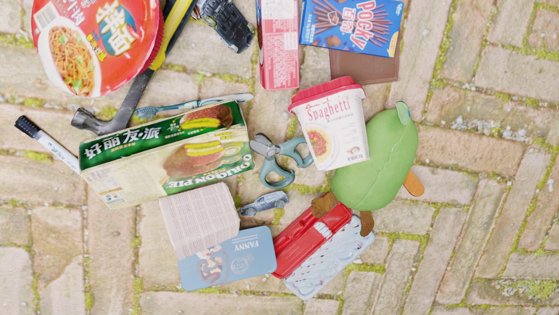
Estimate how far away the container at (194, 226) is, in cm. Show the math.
Edges: (166, 229), (235, 206)
Actual span ≈ 11.9 cm
Span in the image = √((235 − 166)² + (229 − 206)²) = 73 px
Focal length ≈ 400 px
Distance = focal length × actual span / span in the image = 400 × 11.9 / 73 = 65.2 cm
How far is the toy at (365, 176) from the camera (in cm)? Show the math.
Edges: (402, 101), (320, 217)
Actual span ≈ 25.4 cm
Span in the image = √((402 − 320)² + (217 − 101)²) = 142 px
Distance = focal length × actual span / span in the image = 400 × 25.4 / 142 = 71.5 cm
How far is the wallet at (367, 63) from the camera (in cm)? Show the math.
Edges: (330, 65), (399, 57)
Actual span ≈ 11.6 cm
Span in the image = √((399 − 330)² + (65 − 57)²) = 69 px
Distance = focal length × actual span / span in the image = 400 × 11.6 / 69 = 67.2 cm
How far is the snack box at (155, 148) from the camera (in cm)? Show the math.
Edges: (83, 178), (247, 130)
Actual span ≈ 26.2 cm
Span in the image = √((247 − 83)² + (178 − 130)²) = 171 px
Distance = focal length × actual span / span in the image = 400 × 26.2 / 171 = 61.3 cm
